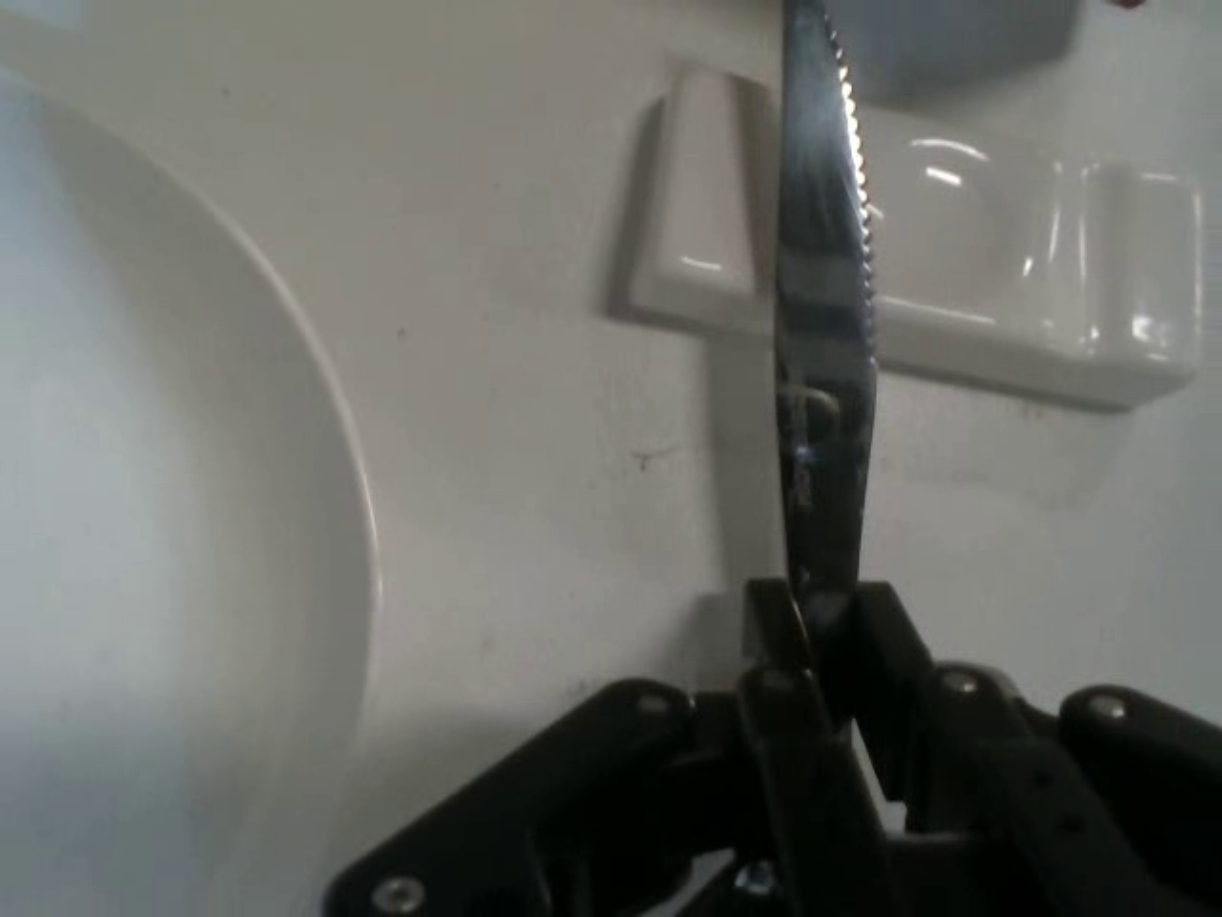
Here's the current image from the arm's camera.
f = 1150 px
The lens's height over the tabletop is 21 centimetres.
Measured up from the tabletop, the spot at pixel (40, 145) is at 2 centimetres.
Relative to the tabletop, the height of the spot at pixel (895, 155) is 2 centimetres.
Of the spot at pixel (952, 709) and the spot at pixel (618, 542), the spot at pixel (618, 542) is lower.
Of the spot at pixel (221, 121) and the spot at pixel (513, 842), the spot at pixel (513, 842) is higher.
